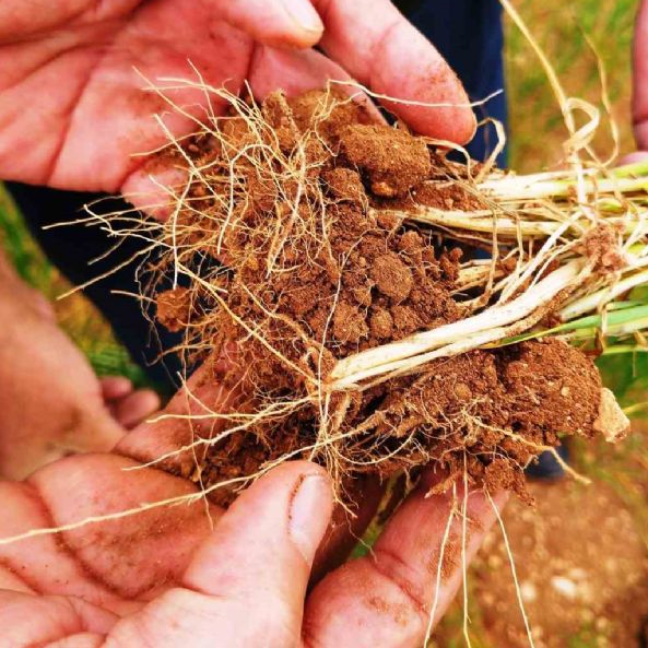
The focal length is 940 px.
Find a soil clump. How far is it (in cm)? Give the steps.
Position in the image: (343, 305)
Edges: (196, 141), (520, 492)
Size in pixels = √((520 - 196)² + (492 - 141)²) = 478 px
True size ≈ 11.1 cm
Distance from the camera = focal length · true size / size in pixels = 940 · 11.1 / 478 = 21.8 cm
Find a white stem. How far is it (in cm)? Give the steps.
Position in the image: (455, 331)
Edges: (330, 384), (581, 270)
Size in pixels = √((581 - 330)² + (384 - 270)²) = 276 px
True size ≈ 6.4 cm
Distance from the camera = focal length · true size / size in pixels = 940 · 6.4 / 276 = 21.8 cm
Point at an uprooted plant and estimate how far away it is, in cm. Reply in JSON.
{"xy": [451, 285], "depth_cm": 23.1}
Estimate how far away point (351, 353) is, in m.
0.216
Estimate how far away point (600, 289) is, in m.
0.234
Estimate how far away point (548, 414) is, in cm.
21.6
